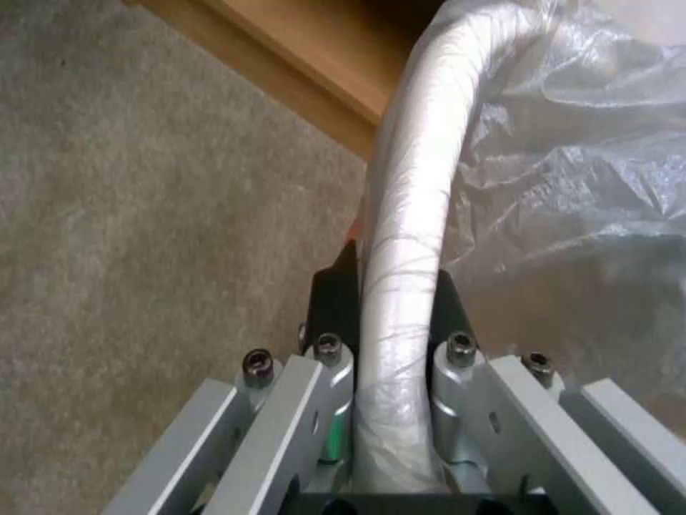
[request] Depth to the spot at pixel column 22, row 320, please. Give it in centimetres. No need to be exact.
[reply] 27
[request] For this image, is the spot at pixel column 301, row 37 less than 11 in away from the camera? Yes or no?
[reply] No.
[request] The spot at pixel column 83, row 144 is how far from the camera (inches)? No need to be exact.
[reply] 14
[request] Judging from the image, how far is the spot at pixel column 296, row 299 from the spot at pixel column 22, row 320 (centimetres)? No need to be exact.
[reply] 23
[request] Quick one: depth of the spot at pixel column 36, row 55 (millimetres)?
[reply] 360
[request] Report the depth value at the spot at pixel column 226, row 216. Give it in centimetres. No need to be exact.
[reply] 38
